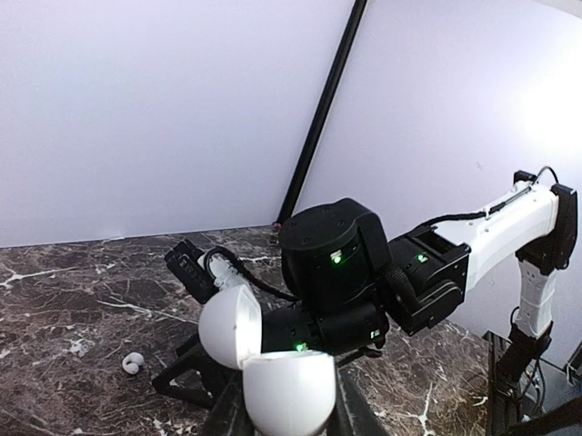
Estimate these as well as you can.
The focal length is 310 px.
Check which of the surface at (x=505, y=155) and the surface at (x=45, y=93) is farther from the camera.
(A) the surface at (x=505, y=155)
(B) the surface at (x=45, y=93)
A
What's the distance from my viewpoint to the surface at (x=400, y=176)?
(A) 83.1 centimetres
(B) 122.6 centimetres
A
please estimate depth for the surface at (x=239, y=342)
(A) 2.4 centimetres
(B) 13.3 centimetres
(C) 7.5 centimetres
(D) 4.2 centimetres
C
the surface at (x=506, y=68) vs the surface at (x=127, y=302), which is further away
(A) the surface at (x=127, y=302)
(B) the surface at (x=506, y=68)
B
